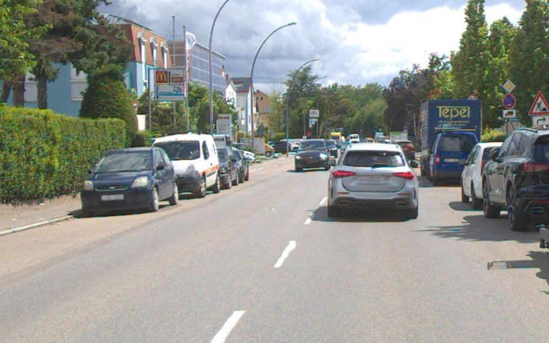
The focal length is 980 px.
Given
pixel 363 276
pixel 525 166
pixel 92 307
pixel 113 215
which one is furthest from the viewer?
pixel 113 215

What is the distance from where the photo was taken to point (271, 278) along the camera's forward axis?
1092 cm

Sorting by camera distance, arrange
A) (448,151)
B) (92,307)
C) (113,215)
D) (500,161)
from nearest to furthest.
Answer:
(92,307)
(500,161)
(113,215)
(448,151)

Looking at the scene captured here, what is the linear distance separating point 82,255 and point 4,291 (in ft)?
11.1

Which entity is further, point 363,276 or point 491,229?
point 491,229

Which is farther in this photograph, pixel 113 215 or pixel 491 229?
pixel 113 215

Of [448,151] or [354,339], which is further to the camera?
[448,151]

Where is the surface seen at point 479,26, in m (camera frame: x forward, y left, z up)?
(58.27, -12.47, 8.43)

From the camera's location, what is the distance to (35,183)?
83.3ft

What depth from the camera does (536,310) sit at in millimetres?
8790

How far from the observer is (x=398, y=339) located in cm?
757

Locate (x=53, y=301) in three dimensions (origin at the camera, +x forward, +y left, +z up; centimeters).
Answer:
(987, 214, -121)

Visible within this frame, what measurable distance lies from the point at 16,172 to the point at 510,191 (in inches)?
487

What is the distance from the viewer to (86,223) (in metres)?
20.5

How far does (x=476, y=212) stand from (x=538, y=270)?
9174 mm

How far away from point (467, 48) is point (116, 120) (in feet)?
104

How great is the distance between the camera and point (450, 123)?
33.6m

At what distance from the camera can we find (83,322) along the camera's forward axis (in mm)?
8539

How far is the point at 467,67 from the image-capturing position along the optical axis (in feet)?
194

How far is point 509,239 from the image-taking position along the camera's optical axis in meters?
15.0

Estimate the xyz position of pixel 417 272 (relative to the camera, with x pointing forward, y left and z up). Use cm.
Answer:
(1137, -167, -114)

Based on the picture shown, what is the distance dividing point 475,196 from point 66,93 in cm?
6261

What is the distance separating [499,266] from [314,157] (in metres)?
40.0
